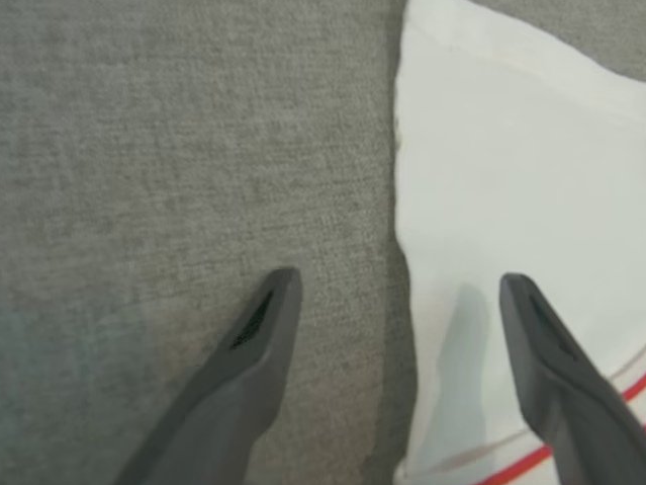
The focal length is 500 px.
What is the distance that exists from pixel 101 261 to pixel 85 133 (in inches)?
0.95

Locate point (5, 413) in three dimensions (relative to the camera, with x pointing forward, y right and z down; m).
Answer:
(0.082, -0.051, 0.028)

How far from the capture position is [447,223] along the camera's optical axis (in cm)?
11.4

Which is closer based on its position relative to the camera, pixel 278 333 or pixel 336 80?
pixel 278 333

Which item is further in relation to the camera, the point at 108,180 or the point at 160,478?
the point at 108,180

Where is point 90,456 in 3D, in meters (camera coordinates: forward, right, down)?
(0.085, -0.039, 0.036)

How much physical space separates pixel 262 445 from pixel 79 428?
0.03 m

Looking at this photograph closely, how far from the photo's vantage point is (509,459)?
10.3 centimetres

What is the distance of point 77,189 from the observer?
92 mm

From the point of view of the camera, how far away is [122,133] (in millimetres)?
97

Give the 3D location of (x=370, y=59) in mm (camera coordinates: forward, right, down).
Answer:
(120, 12, -44)

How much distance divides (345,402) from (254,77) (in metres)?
0.07

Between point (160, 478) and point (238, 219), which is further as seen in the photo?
point (238, 219)

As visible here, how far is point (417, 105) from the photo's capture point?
11.9 cm

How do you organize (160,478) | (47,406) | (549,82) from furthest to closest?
(549,82) → (47,406) → (160,478)

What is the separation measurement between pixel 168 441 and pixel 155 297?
1.26 inches

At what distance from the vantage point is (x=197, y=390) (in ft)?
0.25

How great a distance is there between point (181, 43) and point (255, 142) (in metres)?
0.03

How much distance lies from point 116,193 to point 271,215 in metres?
0.03

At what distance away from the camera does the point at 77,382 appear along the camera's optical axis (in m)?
0.09

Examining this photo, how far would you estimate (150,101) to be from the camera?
0.327 feet

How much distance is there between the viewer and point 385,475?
0.328 feet

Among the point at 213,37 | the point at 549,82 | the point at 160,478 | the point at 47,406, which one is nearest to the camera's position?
the point at 160,478
